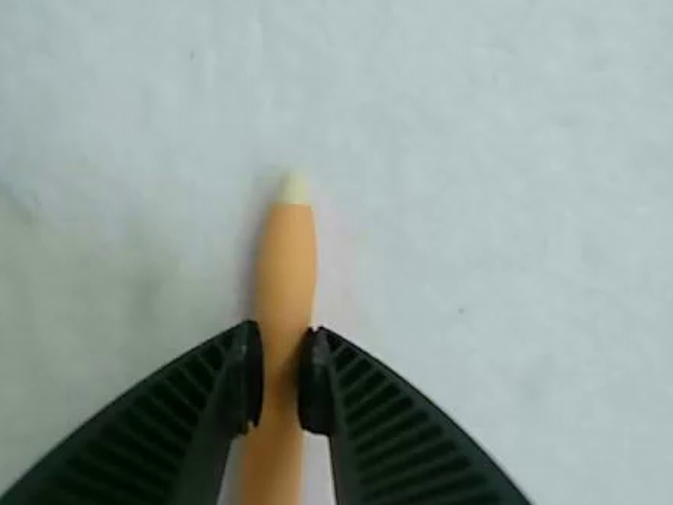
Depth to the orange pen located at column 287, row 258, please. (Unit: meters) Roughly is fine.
0.14 m
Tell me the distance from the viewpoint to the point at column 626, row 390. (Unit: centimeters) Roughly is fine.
15 cm
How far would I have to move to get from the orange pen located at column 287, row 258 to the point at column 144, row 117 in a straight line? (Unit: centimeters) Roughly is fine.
4 cm
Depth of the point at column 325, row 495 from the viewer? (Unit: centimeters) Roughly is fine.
14 cm
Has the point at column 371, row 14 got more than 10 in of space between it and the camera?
no
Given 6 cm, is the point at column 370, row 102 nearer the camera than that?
no
